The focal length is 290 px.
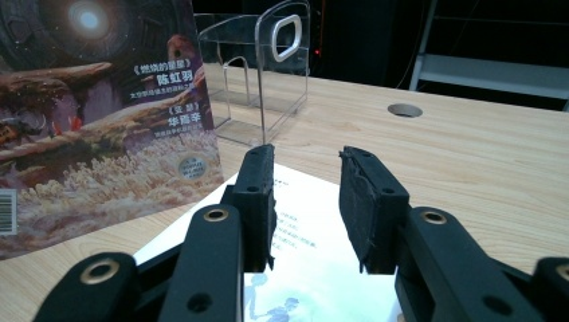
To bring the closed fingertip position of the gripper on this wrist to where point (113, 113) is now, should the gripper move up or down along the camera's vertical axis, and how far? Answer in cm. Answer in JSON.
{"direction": "up", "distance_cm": 4.1}

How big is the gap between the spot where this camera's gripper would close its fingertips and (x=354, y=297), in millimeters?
84

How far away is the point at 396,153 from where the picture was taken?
0.34m

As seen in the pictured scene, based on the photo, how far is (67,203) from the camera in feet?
0.74

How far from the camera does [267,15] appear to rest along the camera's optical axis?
0.28m

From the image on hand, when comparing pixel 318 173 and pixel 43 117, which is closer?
pixel 43 117

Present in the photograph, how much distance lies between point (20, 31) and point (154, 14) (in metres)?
0.08

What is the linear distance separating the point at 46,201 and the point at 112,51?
12.6 centimetres

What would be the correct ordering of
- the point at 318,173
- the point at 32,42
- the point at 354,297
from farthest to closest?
1. the point at 318,173
2. the point at 32,42
3. the point at 354,297

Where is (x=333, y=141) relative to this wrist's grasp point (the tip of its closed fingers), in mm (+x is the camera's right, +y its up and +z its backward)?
(53, 30, -252)

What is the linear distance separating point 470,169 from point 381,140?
101 millimetres

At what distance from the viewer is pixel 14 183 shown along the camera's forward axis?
8.07 inches

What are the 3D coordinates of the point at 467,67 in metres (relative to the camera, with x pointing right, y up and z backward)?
(1.009, 0.511, -1.591)

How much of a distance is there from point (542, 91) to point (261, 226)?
1985 millimetres

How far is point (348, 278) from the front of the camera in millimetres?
164

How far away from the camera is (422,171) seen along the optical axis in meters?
0.31

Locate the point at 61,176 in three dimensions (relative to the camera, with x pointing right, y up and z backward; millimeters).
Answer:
(-166, -12, -216)

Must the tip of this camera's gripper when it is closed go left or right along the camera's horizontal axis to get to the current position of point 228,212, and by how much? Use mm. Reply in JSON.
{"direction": "left", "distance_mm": 22}

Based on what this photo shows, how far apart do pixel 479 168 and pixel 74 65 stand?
1.229 ft

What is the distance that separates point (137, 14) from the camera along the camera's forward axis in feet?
0.62

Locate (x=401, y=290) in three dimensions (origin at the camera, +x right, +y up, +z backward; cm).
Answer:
(2.9, -3.2, -7.2)

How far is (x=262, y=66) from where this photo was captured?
0.30 metres

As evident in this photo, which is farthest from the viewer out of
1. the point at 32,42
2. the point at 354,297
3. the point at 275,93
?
the point at 275,93

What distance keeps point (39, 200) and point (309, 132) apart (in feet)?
0.93

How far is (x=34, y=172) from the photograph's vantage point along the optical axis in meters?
0.21

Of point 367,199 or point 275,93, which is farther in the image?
point 275,93
